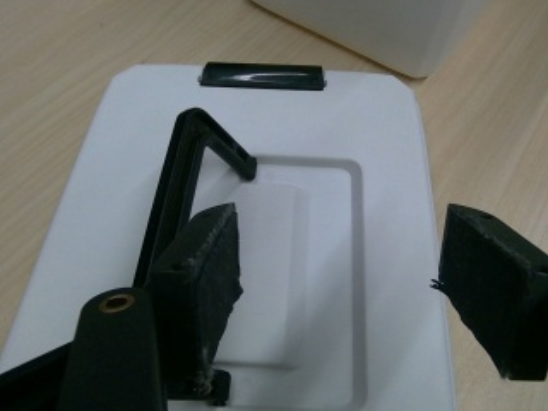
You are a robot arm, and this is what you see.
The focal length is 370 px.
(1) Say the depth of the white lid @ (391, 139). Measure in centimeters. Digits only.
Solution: 18.5
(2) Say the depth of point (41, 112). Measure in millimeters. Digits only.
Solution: 245
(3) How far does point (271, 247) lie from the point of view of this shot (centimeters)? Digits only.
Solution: 16.6
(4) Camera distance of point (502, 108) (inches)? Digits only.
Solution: 8.8
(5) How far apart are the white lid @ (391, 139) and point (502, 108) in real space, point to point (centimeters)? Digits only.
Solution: 9.9
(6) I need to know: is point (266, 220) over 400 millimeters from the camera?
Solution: No
